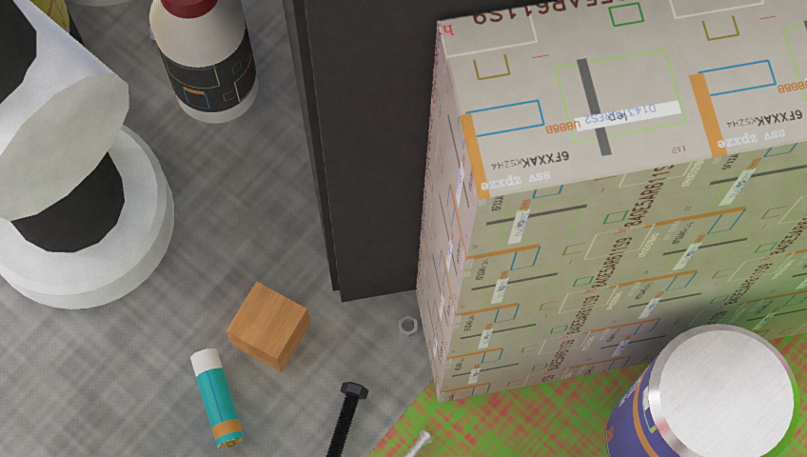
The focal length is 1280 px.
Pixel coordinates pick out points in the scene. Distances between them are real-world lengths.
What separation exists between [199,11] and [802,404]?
372mm

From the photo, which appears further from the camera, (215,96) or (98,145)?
(215,96)

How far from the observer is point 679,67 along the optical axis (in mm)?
397

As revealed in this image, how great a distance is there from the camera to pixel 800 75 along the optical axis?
0.396 m

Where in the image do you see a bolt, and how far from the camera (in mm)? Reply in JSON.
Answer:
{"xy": [345, 416], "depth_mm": 660}

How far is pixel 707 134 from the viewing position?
0.389 meters

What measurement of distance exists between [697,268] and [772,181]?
0.307 feet

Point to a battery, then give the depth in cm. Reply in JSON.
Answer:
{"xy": [217, 398], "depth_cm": 65.6}

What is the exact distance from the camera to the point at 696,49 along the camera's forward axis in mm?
399

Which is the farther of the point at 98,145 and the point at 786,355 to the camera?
the point at 786,355

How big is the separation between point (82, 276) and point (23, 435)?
89mm

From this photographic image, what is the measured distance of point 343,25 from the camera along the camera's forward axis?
0.398m

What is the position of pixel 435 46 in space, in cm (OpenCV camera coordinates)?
(1.1, -6.0, 42.3)

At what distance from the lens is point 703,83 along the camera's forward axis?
0.395 metres

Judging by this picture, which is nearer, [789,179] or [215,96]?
[789,179]

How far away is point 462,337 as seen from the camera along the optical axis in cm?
54.4

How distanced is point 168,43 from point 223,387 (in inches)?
6.99

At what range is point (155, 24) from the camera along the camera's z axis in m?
0.643

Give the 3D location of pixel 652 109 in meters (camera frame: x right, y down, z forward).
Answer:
(0.076, -0.037, 0.392)
